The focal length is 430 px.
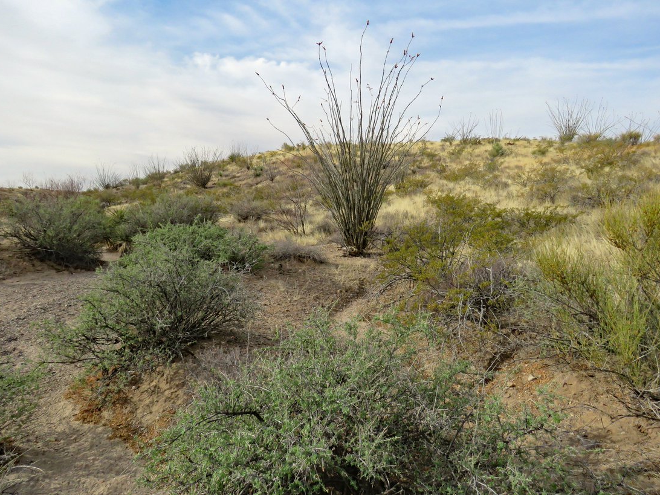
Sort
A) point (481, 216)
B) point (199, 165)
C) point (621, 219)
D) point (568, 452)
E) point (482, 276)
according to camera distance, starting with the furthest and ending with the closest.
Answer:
point (199, 165) > point (481, 216) > point (482, 276) > point (621, 219) > point (568, 452)

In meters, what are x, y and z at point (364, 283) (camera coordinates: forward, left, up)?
(6.72, -0.54, -0.56)

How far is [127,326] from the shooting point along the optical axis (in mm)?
4004

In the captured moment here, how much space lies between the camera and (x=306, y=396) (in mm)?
2182

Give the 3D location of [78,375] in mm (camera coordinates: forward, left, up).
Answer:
(4025, 2331, -1182)

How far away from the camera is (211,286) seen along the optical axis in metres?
4.16

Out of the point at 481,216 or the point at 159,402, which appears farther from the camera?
the point at 481,216

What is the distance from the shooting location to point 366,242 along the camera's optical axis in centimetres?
799

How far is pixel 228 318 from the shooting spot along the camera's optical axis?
15.7ft

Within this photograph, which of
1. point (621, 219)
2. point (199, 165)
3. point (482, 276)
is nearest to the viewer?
point (621, 219)

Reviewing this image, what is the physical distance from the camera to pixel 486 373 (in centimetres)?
259

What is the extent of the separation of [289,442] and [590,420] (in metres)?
2.19

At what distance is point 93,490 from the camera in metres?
2.68

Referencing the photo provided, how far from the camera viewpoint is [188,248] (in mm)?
5615

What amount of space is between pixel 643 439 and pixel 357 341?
192 cm

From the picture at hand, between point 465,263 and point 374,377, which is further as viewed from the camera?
point 465,263

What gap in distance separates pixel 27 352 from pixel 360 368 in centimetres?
413

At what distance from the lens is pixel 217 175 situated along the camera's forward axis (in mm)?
27240

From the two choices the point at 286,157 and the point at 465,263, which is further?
the point at 286,157

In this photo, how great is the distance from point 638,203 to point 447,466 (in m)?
3.14

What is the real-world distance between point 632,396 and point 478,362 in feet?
3.92

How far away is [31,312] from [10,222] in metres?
3.76

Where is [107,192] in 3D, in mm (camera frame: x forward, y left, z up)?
(21976, 11241, 2786)
